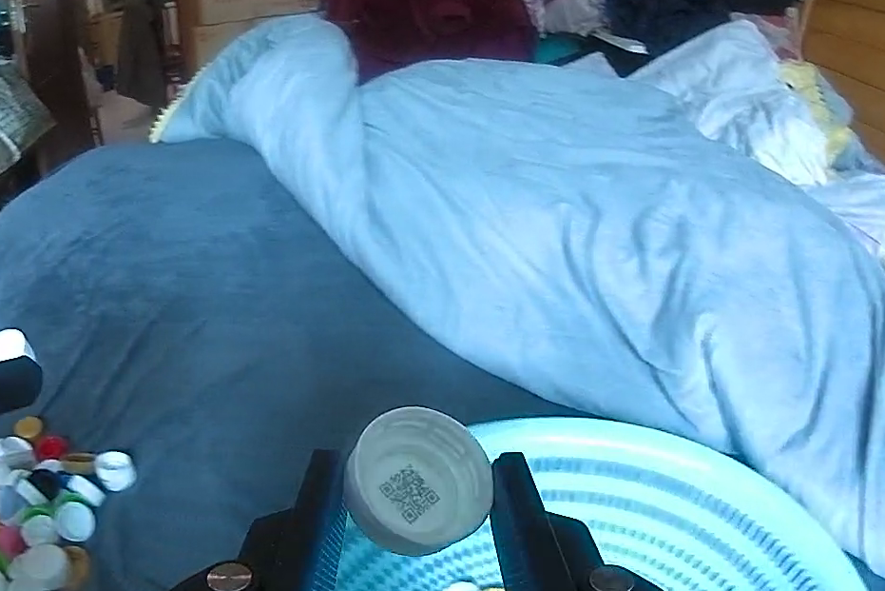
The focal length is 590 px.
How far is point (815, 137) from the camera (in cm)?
79.5
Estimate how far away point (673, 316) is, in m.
0.497
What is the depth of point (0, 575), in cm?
32.7
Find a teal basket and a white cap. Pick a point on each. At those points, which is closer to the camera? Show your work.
Teal basket: at (671, 511), depth ≈ 34.6 cm
White cap: at (418, 484), depth ≈ 11.2 cm
Comparison: 11.2 < 34.6
Closer: white cap
